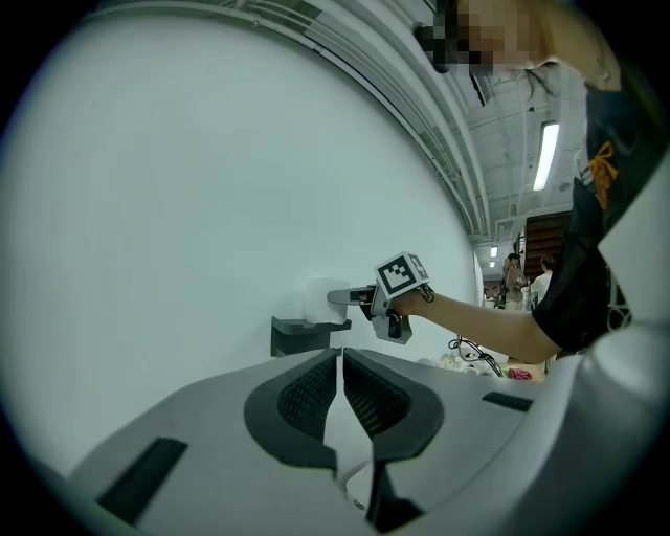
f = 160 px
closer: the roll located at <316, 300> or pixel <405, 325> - pixel <405, 325>
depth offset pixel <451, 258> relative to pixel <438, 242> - 31.6 centimetres
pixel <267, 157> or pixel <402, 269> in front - pixel <402, 269>
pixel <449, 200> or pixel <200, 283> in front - pixel <200, 283>
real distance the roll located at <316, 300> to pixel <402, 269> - 19.7 centimetres
